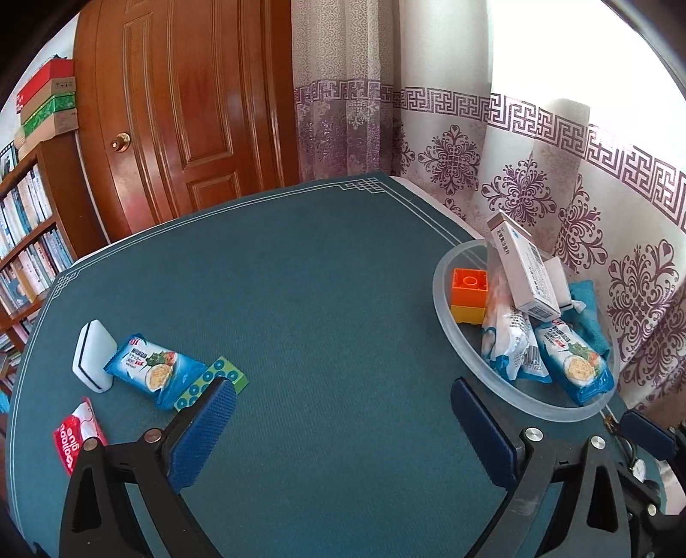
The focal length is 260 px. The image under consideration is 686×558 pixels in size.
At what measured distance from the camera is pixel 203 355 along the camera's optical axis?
0.212m

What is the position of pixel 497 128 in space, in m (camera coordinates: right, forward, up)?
(0.195, 0.241, 0.221)

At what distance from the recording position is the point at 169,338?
0.732ft

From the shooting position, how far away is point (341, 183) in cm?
47.2

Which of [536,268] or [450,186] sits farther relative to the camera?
[450,186]

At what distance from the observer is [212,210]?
413 millimetres

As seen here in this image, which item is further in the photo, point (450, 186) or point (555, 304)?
point (450, 186)

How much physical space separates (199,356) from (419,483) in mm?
207

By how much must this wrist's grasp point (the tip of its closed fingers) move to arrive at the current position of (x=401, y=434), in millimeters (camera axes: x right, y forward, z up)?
(40, 36, -58)

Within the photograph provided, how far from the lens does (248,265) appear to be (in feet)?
0.985

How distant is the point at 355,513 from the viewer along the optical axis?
0.128 meters

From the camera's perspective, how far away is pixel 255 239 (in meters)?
0.340

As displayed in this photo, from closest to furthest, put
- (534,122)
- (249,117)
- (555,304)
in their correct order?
(555,304), (534,122), (249,117)

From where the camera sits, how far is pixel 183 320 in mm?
240

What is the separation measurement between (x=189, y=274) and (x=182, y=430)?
27.7cm

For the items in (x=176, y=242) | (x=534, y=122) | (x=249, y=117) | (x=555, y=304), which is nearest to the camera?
(x=555, y=304)

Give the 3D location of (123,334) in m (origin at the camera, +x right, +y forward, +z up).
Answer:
(-0.255, 0.223, -0.038)

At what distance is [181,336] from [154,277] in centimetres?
13.2

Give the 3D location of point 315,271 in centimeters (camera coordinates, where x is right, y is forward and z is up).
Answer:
(-3.3, 29.0, 3.4)

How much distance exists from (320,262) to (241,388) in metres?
0.168

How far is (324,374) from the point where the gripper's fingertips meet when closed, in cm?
7.7

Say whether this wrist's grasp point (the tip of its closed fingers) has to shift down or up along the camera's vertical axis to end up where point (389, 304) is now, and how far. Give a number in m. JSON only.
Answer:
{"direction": "up", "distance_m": 0.032}

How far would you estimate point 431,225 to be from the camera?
359 millimetres

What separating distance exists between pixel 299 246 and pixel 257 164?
0.707 metres

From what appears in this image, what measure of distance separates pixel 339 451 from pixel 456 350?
0.109 metres

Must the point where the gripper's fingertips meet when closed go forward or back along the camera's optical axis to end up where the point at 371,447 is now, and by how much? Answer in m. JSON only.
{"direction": "forward", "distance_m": 0.030}
